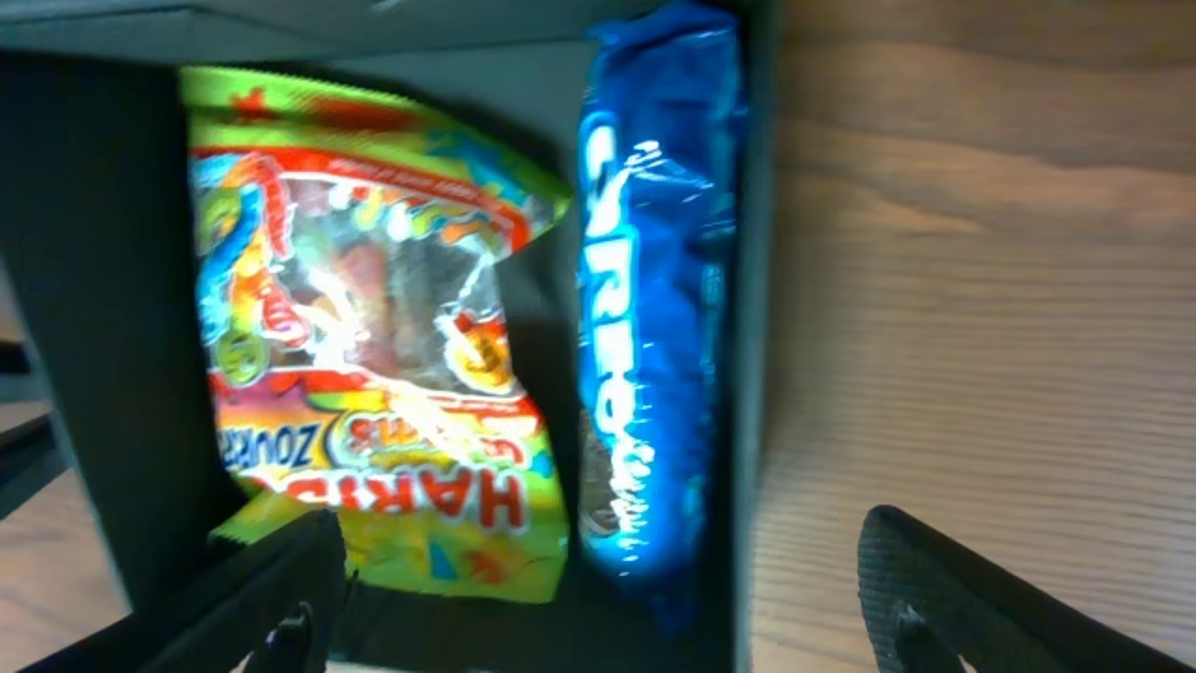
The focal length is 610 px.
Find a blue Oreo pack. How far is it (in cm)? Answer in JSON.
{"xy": [662, 111], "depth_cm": 14.8}
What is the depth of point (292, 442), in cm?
21.7
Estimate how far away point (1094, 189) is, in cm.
17.3
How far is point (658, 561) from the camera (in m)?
0.19
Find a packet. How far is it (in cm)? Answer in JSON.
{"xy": [367, 206], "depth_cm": 18.2}
